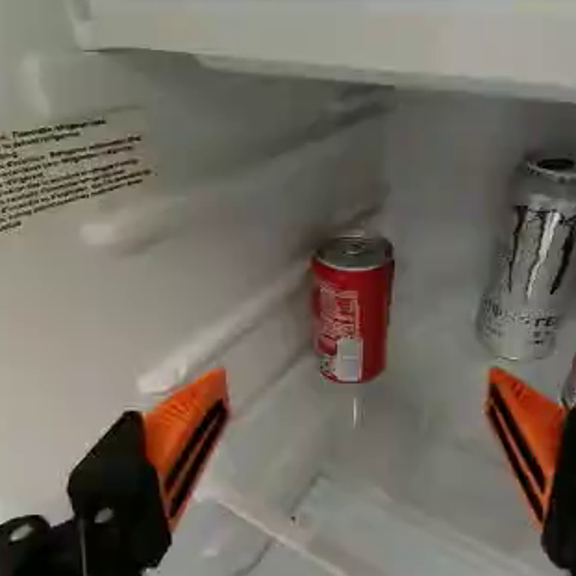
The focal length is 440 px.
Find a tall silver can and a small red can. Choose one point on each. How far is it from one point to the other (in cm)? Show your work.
Tall silver can: pixel (539, 258), depth ≈ 30.2 cm
Small red can: pixel (352, 310), depth ≈ 29.4 cm
Difference in the image plane ≈ 13.2 cm
Depth difference = 30.2 - 29.4 = 0.8 cm
Total distance = sqrt(difference in the image plane^2 + depth difference^2) = sqrt(13.2^2 + 0.8^2) = 13.2 cm
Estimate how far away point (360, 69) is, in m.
0.113
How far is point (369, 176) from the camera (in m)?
0.368
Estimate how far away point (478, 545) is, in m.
0.399
